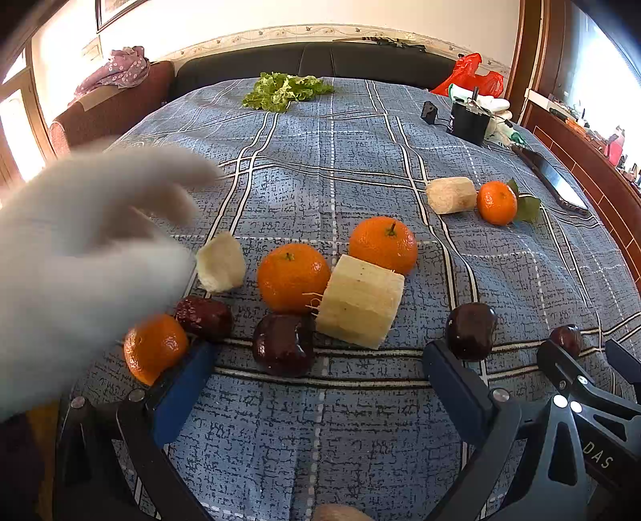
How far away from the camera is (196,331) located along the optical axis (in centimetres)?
10.4

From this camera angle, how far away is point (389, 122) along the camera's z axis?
0.263m

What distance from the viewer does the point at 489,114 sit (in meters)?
0.231

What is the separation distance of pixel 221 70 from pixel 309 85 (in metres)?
1.226

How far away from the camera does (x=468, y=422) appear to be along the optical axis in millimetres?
61

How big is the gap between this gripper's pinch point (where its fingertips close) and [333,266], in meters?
0.040

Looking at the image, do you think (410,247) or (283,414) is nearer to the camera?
(283,414)

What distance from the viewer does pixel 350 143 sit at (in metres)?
0.225

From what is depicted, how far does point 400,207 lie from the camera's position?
0.176 m

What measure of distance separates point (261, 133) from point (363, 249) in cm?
21.2

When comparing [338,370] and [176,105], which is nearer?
[338,370]

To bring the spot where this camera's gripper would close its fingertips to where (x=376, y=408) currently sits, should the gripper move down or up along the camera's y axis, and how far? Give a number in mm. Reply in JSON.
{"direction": "down", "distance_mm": 28}

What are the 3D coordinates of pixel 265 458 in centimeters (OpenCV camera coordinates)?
(-2.3, 8.1, 8.2)

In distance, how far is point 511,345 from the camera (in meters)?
0.107

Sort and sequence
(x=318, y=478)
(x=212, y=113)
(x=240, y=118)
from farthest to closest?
(x=212, y=113)
(x=240, y=118)
(x=318, y=478)

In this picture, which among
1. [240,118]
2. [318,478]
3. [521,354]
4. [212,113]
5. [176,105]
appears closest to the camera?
[318,478]

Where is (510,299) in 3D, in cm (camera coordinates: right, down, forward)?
(12.5, 1.9, 12.4)

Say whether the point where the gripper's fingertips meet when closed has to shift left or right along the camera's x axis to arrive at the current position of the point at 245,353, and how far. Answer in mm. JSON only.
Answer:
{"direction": "left", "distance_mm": 36}

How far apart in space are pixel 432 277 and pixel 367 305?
6.4cm

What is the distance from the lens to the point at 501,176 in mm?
200

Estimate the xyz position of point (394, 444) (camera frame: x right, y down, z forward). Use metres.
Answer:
(0.033, 0.077, 0.085)

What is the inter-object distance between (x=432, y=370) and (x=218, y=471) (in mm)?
107

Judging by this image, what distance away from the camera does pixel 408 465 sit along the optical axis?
3.08 inches

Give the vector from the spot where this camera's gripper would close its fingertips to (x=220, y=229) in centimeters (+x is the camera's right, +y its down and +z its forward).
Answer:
(-6.9, -6.3, 3.1)

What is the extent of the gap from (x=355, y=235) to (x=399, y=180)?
0.336 ft

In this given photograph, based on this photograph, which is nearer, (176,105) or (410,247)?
(410,247)

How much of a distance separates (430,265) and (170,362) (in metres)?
0.149
